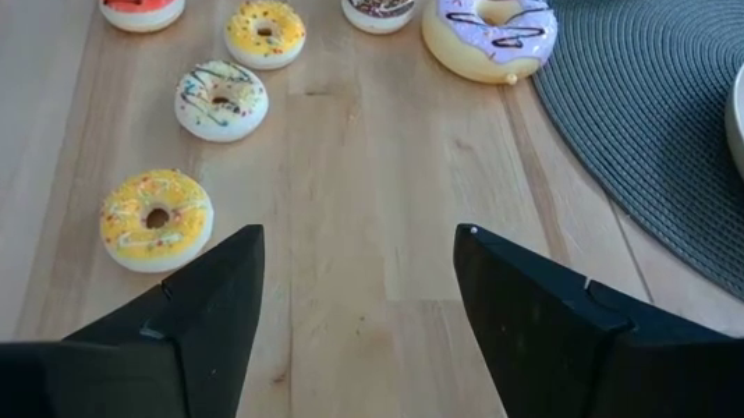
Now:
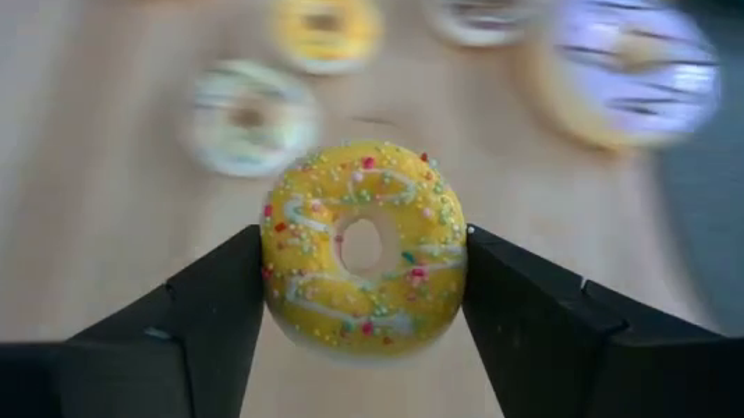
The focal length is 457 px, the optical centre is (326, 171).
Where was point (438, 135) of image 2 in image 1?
[367, 96]
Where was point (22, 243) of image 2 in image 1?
[66, 212]
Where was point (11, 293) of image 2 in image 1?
[62, 247]
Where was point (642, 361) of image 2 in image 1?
on the gripper
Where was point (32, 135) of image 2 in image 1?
[63, 142]
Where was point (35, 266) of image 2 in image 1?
[77, 227]
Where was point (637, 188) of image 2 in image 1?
[531, 108]
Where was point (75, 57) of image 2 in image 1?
[88, 87]
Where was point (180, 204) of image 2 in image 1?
[179, 170]
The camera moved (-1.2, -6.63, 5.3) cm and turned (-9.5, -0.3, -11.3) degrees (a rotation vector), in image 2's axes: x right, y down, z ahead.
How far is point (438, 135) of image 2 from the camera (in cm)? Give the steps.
Same point in image 1: (367, 96)
Lens distortion: small
Without the rotation = (367, 96) rotated by (9.5, 0.3, 11.3) degrees = (393, 26)
Parallax in y = 26 − 135 = -109 px
Pixels from centre = 26 − 171 = -145 px
Depth = (focal length × move down − pixels from centre × move ahead) / parallax = (457 × (-6.63) − (-145) × 5.3) / (-109) = (-3029.91 − (-768.5)) / (-109) = -2261.41 / (-109) = 20.7 cm
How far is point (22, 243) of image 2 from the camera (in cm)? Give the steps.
Same point in image 1: (66, 212)
Lens distortion: small
Without the rotation = (66, 212) rotated by (9.5, 0.3, 11.3) degrees = (72, 85)
Parallax in y = 85 − 243 = -158 px
Pixels from centre = 85 − 171 = -86 px
Depth = (focal length × move down − pixels from centre × move ahead) / parallax = (457 × (-6.63) − (-86) × 5.3) / (-158) = (-3029.91 − (-455.8)) / (-158) = -2574.11 / (-158) = 16.3 cm
